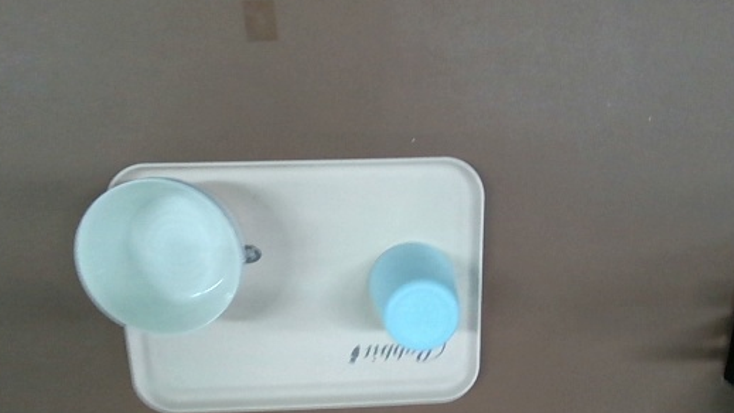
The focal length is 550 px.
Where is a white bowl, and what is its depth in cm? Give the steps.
Pixel: (157, 248)
Edges: (75, 256), (243, 256)
Size in the image = 243 - 75 = 168 px
True size ≈ 12.2 cm
Distance = focal length · true size / size in the image = 550 · 12.2 / 168 = 39.9 cm
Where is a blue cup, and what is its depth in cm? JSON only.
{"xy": [412, 276], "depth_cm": 40.2}
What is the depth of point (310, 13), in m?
0.415
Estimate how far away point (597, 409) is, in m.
0.526
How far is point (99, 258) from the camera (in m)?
0.411
